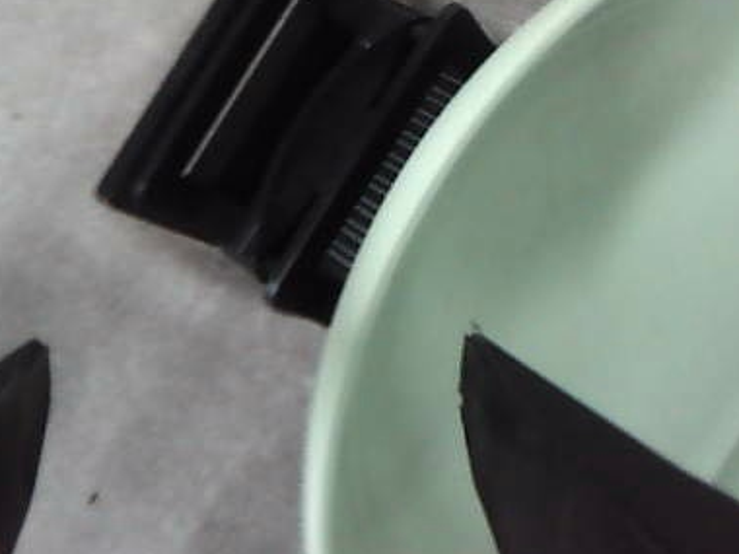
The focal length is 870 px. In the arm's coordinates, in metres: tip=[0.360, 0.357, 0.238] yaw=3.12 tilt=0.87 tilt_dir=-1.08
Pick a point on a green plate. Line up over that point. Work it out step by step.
Green plate: at (625, 278)
Going straight down, the gripper lands at: (312, 380)
Error right in the picture ≈ 0.038 m
Error up in the picture ≈ 0.029 m
Picture right, in the arm's axes = (cos(yaw), sin(yaw)) = (cos(3.12), sin(3.12)) = (-1.000, 0.022)
Picture up, in the arm's axes = (-sin(yaw), cos(yaw)) = (-0.022, -1.000)
Move = error right × picture right + error up × picture up = 0.038 × (-1.000, 0.022) + 0.029 × (-0.022, -1.000) = (-0.039, -0.028) m
Target = tip + move = (0.360, 0.357) + (-0.039, -0.028) = (0.321, 0.329) m
Length of the move = √((-0.039)² + (-0.028)²) = 0.048 m
Already lined up (within 0.02 m)? 0.048 ≥ 0.02, so no
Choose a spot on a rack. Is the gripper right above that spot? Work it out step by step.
Rack: at (282, 111)
Going straight down, the gripper lands at: (312, 380)
Error right in the picture ≈ -0.075 m
Error up in the picture ≈ 0.113 m
Picture right, in the arm's axes = (cos(yaw), sin(yaw)) = (cos(3.12), sin(3.12)) = (-1.000, 0.022)
Picture up, in the arm's axes = (-sin(yaw), cos(yaw)) = (-0.022, -1.000)
Move = error right × picture right + error up × picture up = -0.075 × (-1.000, 0.022) + 0.113 × (-0.022, -1.000) = (0.073, -0.115) m
Target = tip + move = (0.360, 0.357) + (0.073, -0.115) = (0.433, 0.242) m
Length of the move = √(0.073² + (-0.115)²) = 0.136 m
Lined up (within 0.02 m)? 0.136 ≥ 0.02, so no
